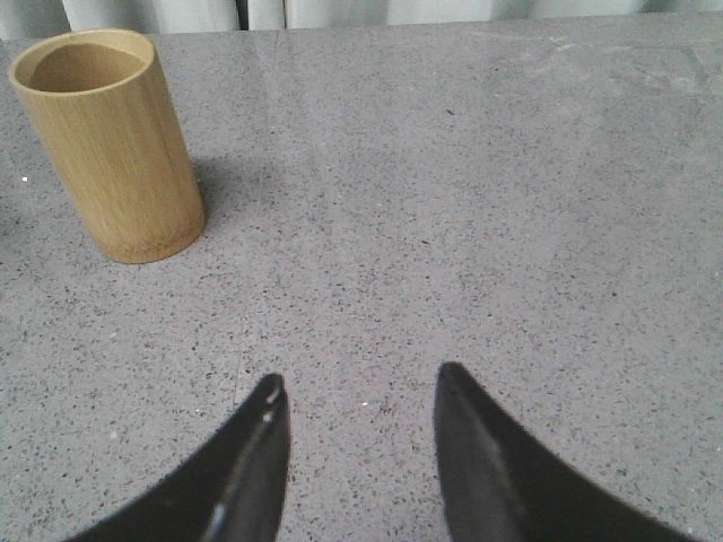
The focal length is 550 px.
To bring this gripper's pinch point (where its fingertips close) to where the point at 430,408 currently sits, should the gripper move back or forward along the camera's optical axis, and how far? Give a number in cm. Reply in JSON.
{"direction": "forward", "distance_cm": 18.7}

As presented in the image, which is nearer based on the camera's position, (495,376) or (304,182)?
(495,376)

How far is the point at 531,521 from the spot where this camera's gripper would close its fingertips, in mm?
56

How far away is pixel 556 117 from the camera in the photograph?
0.500m

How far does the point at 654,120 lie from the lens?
1.620ft

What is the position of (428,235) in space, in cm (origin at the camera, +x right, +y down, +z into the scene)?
(5.1, -1.6, 39.8)

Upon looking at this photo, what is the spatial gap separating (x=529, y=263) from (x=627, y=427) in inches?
4.78

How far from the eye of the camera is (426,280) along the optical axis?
36.8 cm

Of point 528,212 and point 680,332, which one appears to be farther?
point 528,212

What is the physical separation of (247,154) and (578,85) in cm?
32.2

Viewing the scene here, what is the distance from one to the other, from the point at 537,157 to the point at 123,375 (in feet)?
1.143

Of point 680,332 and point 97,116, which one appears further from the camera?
point 680,332

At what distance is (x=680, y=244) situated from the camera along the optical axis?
38.7 centimetres

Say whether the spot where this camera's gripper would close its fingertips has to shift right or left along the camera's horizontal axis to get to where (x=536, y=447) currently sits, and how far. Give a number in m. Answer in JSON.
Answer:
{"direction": "right", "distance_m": 0.023}

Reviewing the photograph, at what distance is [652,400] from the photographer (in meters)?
0.304

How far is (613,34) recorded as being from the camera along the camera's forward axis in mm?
612

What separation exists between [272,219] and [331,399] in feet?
0.514

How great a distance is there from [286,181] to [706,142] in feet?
1.154

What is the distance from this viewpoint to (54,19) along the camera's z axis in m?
0.649

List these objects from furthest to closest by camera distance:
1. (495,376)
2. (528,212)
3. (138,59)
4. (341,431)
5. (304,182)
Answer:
(304,182), (528,212), (138,59), (495,376), (341,431)

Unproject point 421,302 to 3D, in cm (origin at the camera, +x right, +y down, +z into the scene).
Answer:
(4.1, 2.8, 35.5)

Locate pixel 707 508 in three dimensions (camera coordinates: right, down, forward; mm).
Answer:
(166, 119, 265)

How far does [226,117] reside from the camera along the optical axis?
0.511m

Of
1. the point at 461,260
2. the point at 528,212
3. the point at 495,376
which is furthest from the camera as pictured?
the point at 528,212

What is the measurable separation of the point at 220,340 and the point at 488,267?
18.1cm

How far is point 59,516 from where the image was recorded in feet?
0.877

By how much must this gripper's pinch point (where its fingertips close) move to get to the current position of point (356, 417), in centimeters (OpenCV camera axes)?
(-0.4, 5.4, 18.4)
